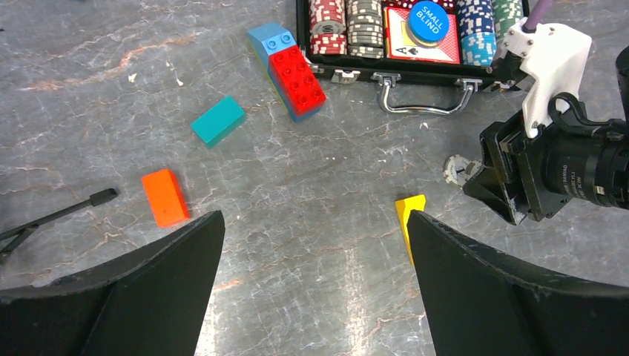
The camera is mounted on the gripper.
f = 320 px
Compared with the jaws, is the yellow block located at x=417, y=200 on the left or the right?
right

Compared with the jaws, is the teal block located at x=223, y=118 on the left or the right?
left

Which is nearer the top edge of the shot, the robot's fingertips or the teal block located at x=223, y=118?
The teal block located at x=223, y=118 is nearer the top of the shot than the robot's fingertips.

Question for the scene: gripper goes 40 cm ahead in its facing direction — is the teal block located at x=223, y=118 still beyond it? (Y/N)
N.

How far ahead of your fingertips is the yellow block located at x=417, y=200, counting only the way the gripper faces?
Estimated 12.3 cm.

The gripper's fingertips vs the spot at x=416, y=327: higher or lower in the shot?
The gripper's fingertips are higher in the shot.

